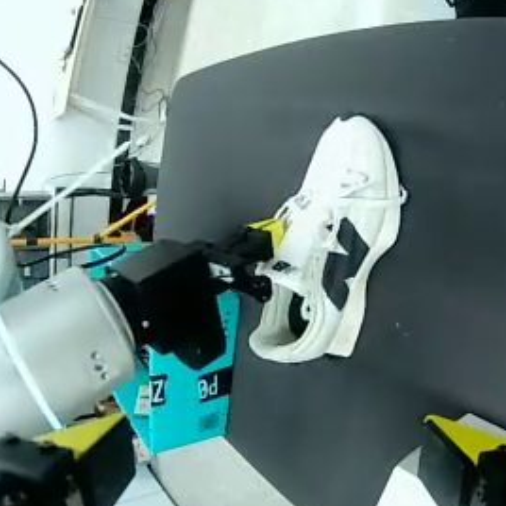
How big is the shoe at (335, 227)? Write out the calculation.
Actual size ≈ 27.6 cm
Opposite edges: (284, 362), (375, 126)
Size in pixels = √((375 - 284)² + (362 - 126)²) = 253 px
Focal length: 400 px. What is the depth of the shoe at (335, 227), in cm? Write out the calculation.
Depth = focal length · actual size / size in pixels = 400 · 27.6 / 253 = 43.6 cm
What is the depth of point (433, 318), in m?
0.391
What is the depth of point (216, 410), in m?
0.691
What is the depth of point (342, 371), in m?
0.496
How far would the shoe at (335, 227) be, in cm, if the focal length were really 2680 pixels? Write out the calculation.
Depth = focal length · actual size / size in pixels = 2680 · 27.6 / 253 = 292.4 cm
